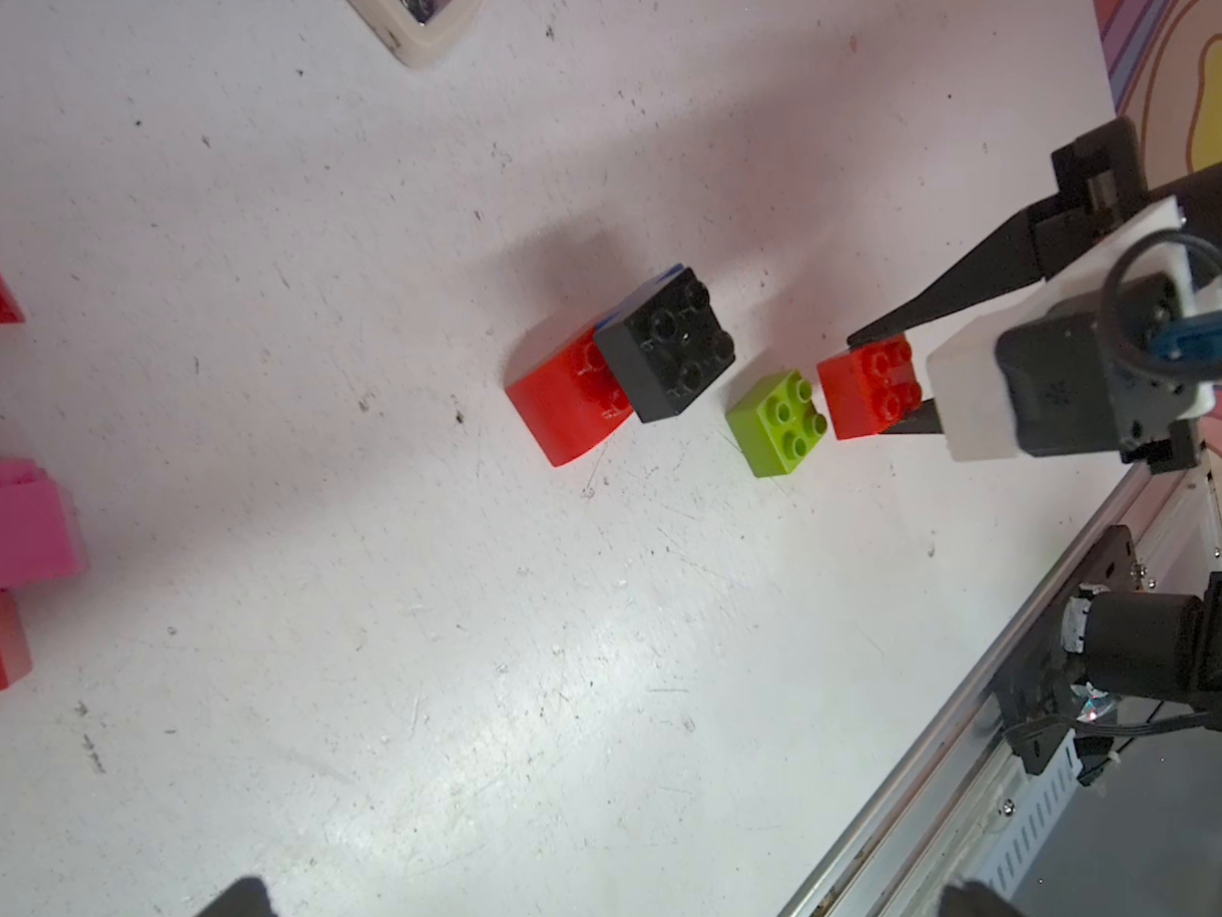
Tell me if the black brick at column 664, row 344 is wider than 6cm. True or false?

False

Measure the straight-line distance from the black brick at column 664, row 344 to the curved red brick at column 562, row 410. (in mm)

That's roughly 43mm.

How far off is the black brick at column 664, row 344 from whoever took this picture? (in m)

Maybe 0.204m.

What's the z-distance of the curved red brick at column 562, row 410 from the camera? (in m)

The curved red brick at column 562, row 410 sits about 0.228m away.

